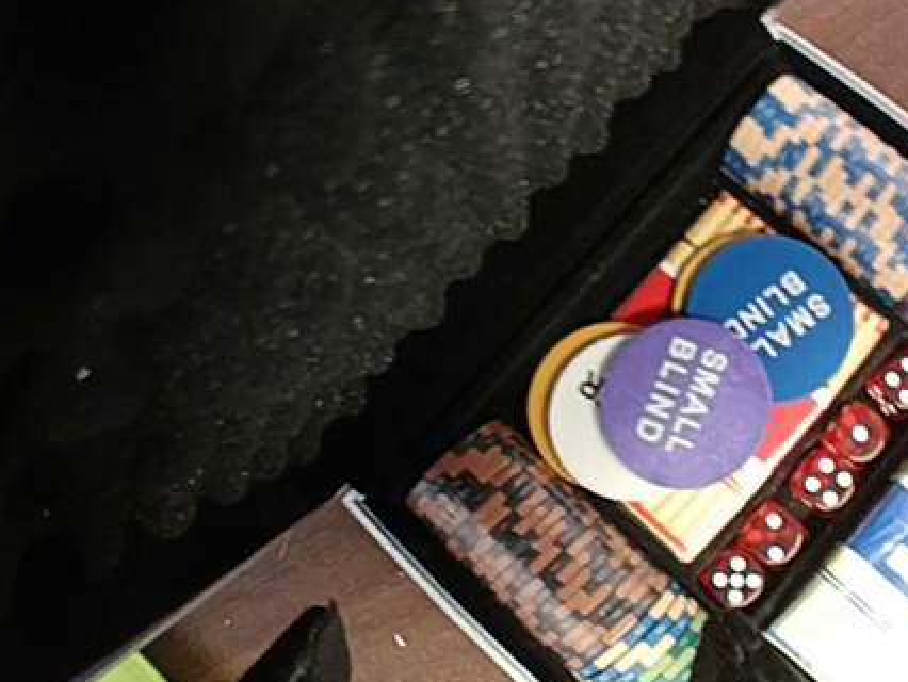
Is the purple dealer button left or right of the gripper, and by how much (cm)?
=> 4.5 centimeters to the right
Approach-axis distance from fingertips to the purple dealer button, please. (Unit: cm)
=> around 9.4 centimeters
